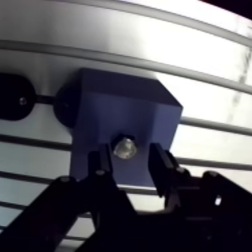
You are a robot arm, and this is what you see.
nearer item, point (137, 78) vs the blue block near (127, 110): blue block near (127, 110)
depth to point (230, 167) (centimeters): 31.7
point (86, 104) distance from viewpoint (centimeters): 17.0
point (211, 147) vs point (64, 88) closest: point (64, 88)
